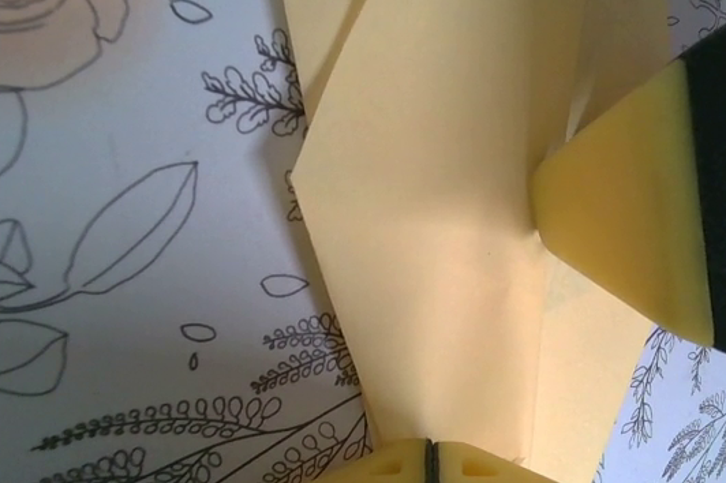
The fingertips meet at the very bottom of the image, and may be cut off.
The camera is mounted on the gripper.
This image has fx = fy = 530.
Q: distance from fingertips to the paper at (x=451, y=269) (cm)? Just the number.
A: 3.6
